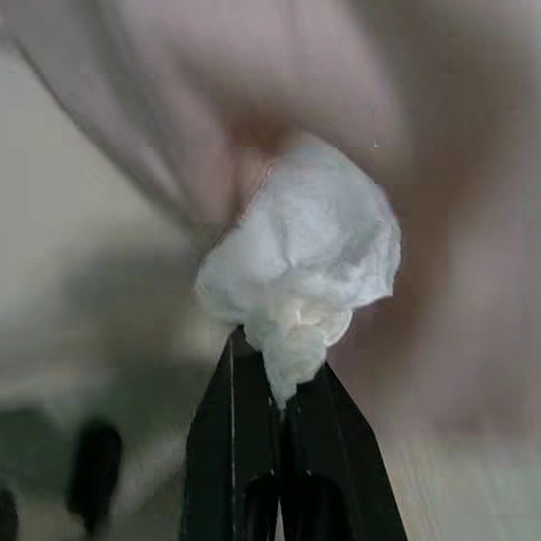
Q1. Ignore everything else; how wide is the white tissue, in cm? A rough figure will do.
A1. Approx. 3 cm.

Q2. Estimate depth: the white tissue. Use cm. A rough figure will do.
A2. Approx. 9 cm.

